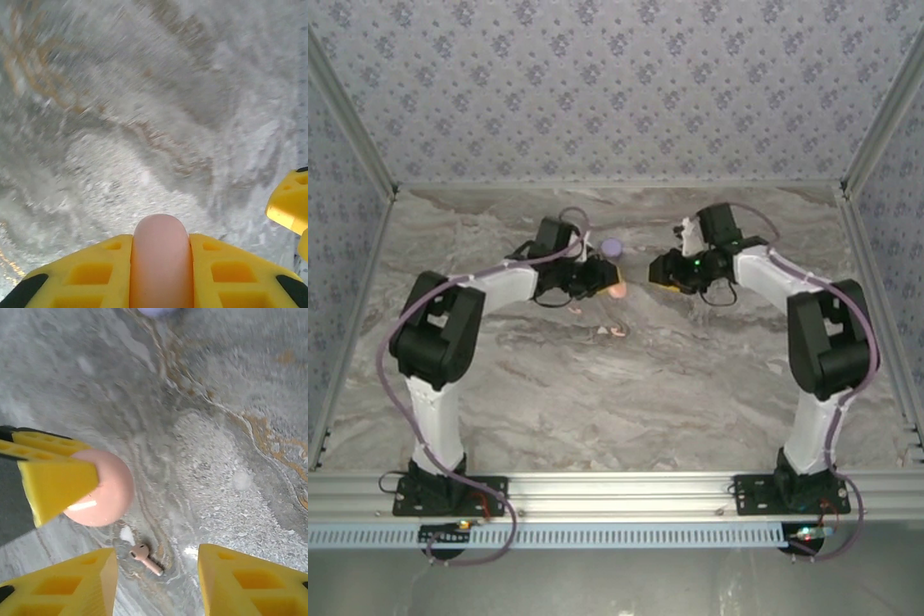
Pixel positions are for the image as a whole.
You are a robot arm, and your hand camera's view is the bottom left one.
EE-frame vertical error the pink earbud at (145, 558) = down 9.5cm
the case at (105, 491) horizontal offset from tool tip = left 2.9cm
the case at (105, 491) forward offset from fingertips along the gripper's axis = 5.5cm
